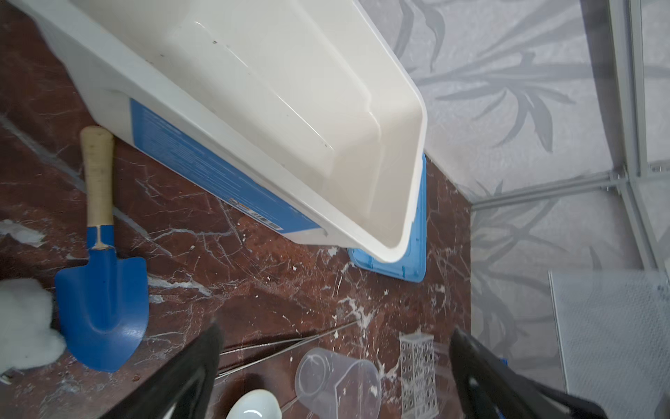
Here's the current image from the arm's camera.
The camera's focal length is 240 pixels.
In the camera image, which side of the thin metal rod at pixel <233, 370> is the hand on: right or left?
Right

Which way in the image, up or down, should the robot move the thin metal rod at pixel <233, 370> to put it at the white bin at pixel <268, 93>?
Up

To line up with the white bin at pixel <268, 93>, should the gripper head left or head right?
Left

